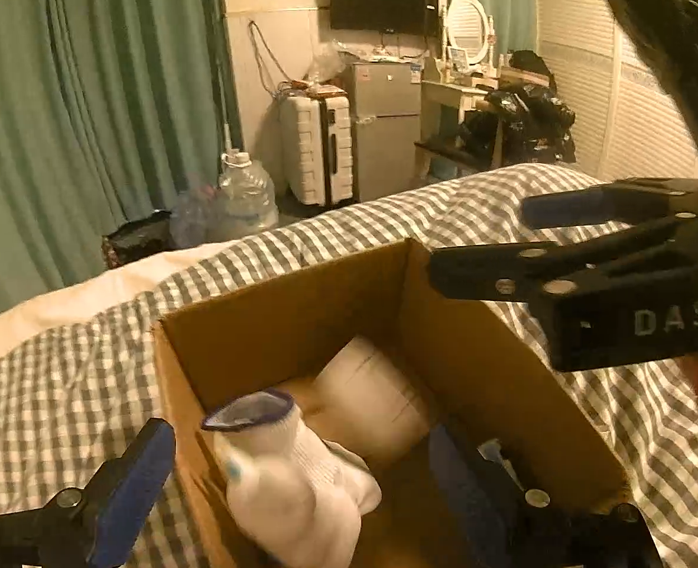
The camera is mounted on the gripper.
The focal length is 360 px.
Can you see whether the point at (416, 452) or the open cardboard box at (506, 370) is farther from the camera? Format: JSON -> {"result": "point at (416, 452)"}
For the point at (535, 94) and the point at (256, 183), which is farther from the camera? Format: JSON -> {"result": "point at (256, 183)"}
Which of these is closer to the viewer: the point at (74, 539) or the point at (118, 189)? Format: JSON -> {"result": "point at (74, 539)"}
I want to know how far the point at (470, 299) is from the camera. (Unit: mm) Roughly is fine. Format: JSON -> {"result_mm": 126}
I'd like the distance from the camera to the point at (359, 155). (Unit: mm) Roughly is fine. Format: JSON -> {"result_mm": 1872}
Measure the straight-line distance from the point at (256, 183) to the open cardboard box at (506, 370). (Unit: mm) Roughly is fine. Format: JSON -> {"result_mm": 1476}
